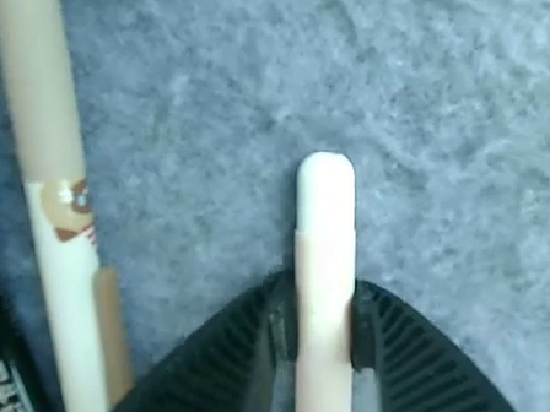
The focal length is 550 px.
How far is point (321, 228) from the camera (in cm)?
12.2
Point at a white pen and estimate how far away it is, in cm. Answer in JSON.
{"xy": [323, 238], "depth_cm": 12.2}
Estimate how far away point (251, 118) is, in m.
0.120
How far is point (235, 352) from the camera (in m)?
0.100
